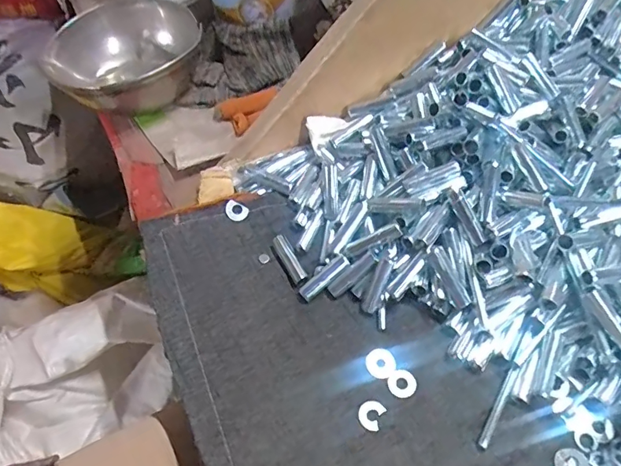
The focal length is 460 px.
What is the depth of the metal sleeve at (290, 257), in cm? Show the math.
Edges: (275, 236), (302, 282)
Actual size ≈ 4.2 cm
Size in pixels = √((302 − 275)² + (282 − 236)²) = 53 px
Distance = focal length × actual size / size in pixels = 460 × 4.2 / 53 = 36.5 cm
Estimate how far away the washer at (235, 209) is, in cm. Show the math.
Edges: (225, 204), (248, 216)
Actual size ≈ 2.1 cm
Size in pixels = √((248 − 225)² + (216 − 204)²) = 26 px
Distance = focal length × actual size / size in pixels = 460 × 2.1 / 26 = 37.2 cm
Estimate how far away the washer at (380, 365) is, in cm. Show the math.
Edges: (365, 363), (396, 363)
Actual size ≈ 2.2 cm
Size in pixels = 396 − 365 = 31 px
Distance = focal length × actual size / size in pixels = 460 × 2.2 / 31 = 32.6 cm
